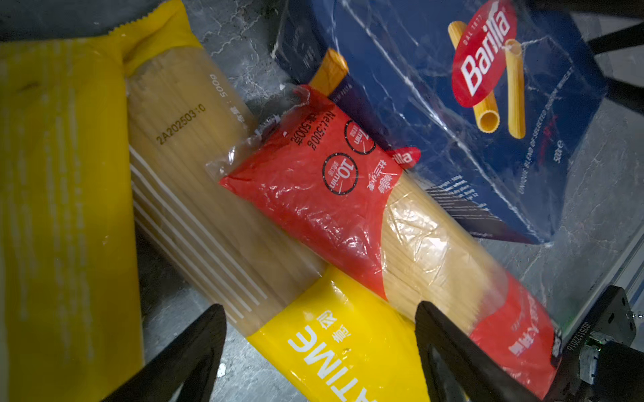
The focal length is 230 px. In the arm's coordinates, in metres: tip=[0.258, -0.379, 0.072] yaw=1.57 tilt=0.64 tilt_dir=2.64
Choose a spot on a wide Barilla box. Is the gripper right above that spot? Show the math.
Wide Barilla box: pixel (470, 84)
Where the gripper would land: (305, 302)
Offset right in the picture ~ 0.080 m
Offset up in the picture ~ 0.104 m
Picture right, in the arm's axes = (cos(yaw), sin(yaw)) = (cos(1.57), sin(1.57)) = (0.001, 1.000)
Picture up, in the arm's axes = (-sin(yaw), cos(yaw)) = (-1.000, 0.001)
Move = offset right * picture right + offset up * picture up = 0.080 * (0.001, 1.000) + 0.104 * (-1.000, 0.001) = (-0.104, 0.080) m
New position = tip + move = (0.258, -0.379) + (-0.104, 0.080) = (0.154, -0.299) m
Length of the move = sqrt((-0.104)**2 + 0.080**2) = 0.131 m
Lined up (within 0.02 m)? 0.131 >= 0.02, so no
